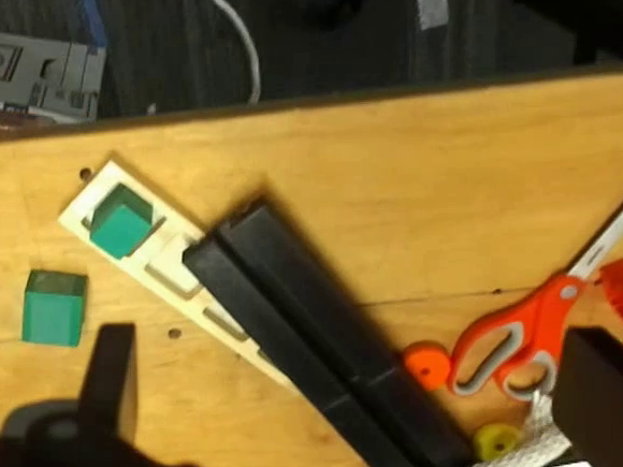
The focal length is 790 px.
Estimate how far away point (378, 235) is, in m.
0.514
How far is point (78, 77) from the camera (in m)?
1.263
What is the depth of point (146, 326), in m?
0.545
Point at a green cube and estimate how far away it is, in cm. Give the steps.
Pixel: (119, 227)
Endpoints: (102, 248), (140, 196)
Apparent size = √((140 - 102)² + (248 - 196)²) = 64 px
Real size ≈ 3.9 cm
Distance = focal length · real size / apparent size = 790 · 3.9 / 64 = 48.1 cm
